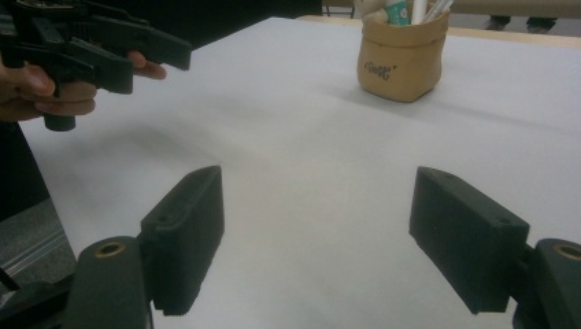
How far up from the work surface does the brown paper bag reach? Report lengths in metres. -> 0.073 m.
